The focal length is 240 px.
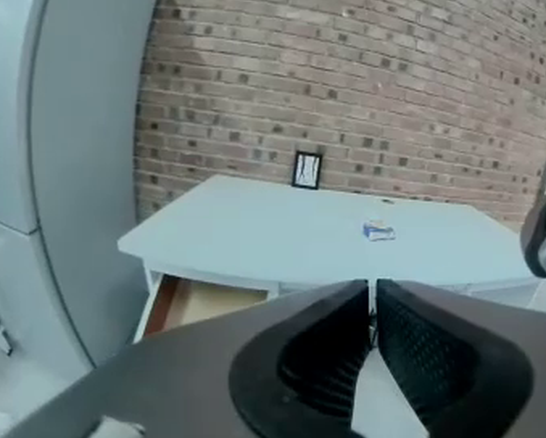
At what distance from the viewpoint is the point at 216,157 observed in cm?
106.3

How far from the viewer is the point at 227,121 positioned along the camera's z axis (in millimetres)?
996

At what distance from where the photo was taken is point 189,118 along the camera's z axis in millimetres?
1016

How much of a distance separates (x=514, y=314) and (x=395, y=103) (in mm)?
1043

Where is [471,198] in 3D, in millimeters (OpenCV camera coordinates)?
(979, -59, 962)

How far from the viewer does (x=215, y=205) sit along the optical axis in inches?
31.32

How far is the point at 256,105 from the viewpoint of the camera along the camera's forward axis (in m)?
0.953

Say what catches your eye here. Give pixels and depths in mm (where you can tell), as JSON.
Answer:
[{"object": "drawer", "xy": [197, 306], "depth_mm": 729}, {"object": "grey cabinet", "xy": [42, 123]}, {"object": "packet", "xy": [379, 231], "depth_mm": 656}]

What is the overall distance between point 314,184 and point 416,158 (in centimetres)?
47.8

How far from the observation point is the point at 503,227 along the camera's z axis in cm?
69.6

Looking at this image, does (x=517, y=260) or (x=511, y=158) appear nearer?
(x=517, y=260)

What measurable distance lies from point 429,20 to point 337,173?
81.7 cm

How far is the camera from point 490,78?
701 mm

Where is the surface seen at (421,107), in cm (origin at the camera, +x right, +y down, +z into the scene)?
(61.5, -47.5, 83.4)

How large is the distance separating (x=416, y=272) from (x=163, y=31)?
1.279 metres

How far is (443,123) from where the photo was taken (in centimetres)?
84.2
